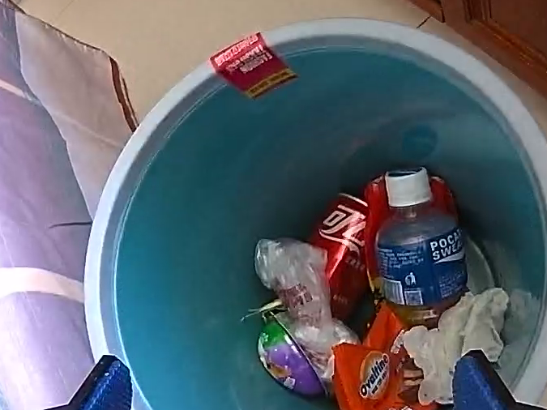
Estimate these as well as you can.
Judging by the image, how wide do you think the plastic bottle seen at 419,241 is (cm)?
It's about 6.2cm across.
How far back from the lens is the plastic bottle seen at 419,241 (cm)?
32.5cm or so.
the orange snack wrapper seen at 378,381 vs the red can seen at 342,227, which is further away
The red can lies farther out.
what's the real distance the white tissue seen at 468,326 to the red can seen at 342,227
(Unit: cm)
About 12.1cm, straight-line.
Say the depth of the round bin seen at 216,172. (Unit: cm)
About 30.2cm from the camera.
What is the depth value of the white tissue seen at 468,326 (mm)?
Estimated at 315mm.
